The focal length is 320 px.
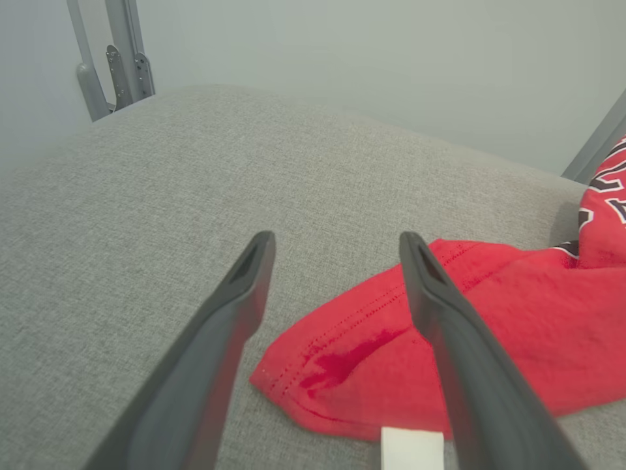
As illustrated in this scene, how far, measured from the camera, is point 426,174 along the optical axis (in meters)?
0.28

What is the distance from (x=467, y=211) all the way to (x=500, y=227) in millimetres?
27

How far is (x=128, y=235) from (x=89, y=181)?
0.07 metres

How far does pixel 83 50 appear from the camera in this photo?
61.6cm

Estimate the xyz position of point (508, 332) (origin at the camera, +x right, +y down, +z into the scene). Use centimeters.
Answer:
(9.1, 4.5, 14.4)

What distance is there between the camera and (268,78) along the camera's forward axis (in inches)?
26.63

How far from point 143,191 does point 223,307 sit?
7.26 inches

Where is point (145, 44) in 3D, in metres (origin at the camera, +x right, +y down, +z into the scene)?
(-0.381, -0.433, 0.714)

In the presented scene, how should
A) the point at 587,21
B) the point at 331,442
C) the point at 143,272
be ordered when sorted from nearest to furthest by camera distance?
the point at 331,442 → the point at 143,272 → the point at 587,21

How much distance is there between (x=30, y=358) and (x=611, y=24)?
2.516ft

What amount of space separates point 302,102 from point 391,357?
0.32 metres

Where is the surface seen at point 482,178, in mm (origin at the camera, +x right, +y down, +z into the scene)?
(162, -54, 295)

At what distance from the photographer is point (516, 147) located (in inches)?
23.82

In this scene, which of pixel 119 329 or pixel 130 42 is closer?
pixel 119 329

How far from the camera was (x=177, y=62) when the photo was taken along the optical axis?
0.72 metres

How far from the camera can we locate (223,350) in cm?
7.1

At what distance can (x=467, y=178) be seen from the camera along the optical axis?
289mm

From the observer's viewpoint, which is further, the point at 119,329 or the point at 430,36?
the point at 430,36

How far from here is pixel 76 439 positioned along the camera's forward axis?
0.13 meters

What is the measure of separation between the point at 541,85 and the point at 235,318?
26.70 inches

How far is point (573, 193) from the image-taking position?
1.001 ft

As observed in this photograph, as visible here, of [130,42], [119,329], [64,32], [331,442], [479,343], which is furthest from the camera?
[130,42]

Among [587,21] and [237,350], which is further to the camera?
[587,21]
